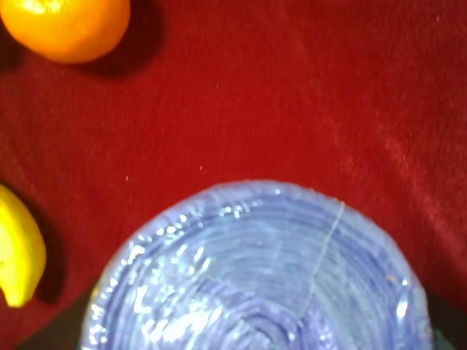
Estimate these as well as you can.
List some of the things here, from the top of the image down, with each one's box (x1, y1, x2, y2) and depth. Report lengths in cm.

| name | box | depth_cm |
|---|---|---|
| orange fruit | [0, 0, 131, 63] | 25.2 |
| yellow banana | [0, 184, 46, 308] | 26.9 |

